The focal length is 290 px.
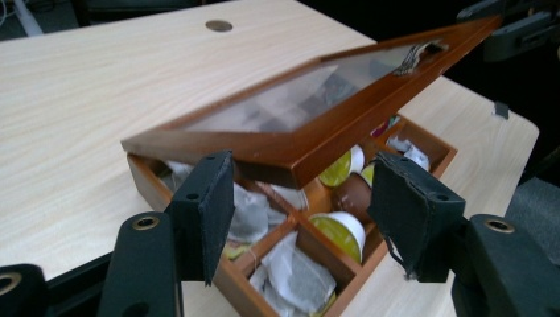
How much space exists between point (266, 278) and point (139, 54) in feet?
1.232

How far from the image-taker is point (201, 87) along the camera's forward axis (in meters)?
0.386

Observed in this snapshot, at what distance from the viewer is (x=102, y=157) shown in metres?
0.282

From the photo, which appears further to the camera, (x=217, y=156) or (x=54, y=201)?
(x=54, y=201)

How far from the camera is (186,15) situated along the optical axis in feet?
1.737

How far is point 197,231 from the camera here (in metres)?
0.072

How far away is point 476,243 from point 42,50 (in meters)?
0.513

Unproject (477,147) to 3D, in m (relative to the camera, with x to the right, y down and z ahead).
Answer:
(0.277, -0.016, 0.399)

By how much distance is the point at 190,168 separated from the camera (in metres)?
0.233

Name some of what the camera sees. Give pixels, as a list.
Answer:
- lid [311,124]

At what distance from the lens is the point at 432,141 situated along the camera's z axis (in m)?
0.313

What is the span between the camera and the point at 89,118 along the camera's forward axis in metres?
0.315

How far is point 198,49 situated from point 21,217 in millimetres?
324

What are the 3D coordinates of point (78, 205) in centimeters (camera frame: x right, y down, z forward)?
(-17.4, 4.0, 24.6)

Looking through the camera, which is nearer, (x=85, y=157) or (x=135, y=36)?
(x=85, y=157)

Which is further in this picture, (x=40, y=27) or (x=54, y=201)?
(x=40, y=27)

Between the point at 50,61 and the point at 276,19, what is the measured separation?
0.395 metres

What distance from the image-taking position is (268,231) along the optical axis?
0.672 feet
